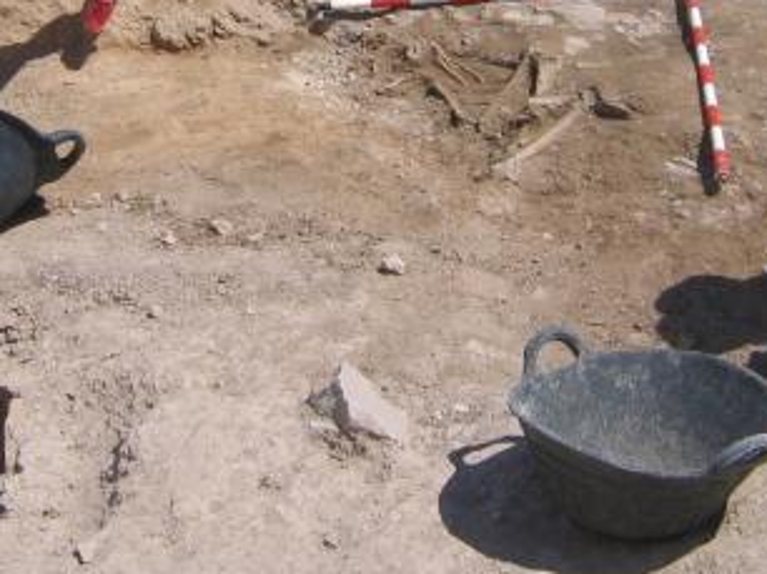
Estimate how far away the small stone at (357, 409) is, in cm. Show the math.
Edge pixels: (329, 375), (405, 443)
Actual size ~ 22.0 cm
Size in the image = sqrt((405 - 329)**2 + (443 - 375)**2) = 102 px
Focal length ~ 1840 px
Depth = focal length * actual size / size in the image = 1840 * 22.0 / 102 = 396.9 cm
